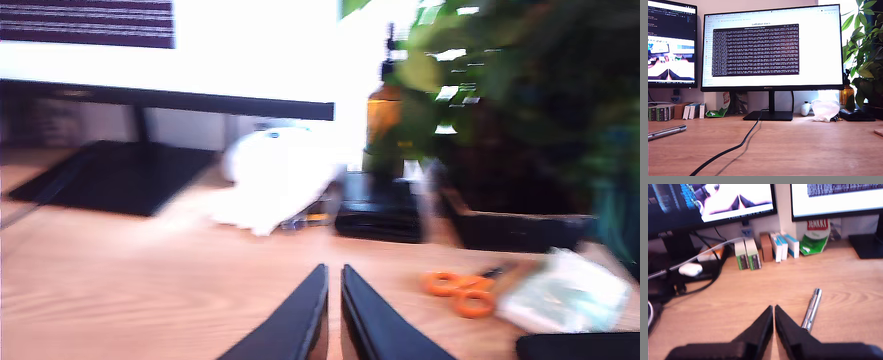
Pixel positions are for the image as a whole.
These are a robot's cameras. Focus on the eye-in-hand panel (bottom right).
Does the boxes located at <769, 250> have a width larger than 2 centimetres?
yes
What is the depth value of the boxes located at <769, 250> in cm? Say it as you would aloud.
forty-nine centimetres
